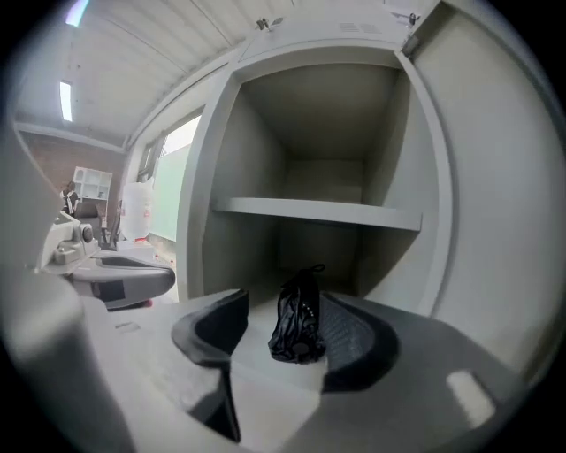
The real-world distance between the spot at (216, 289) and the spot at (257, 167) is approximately 10.8in.
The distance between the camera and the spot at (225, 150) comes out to 7.4in.
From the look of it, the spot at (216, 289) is 8.8in from the camera.
